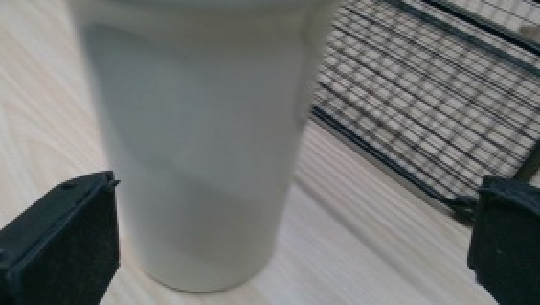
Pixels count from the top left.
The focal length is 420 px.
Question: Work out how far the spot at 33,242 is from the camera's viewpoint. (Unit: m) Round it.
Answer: about 0.06 m

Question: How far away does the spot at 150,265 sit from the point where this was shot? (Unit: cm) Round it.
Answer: about 18 cm

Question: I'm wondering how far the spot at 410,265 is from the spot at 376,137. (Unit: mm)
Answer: about 95 mm

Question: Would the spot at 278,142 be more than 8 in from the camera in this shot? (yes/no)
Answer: no

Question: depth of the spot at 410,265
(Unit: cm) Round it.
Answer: about 22 cm

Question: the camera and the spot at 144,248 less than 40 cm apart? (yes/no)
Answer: yes

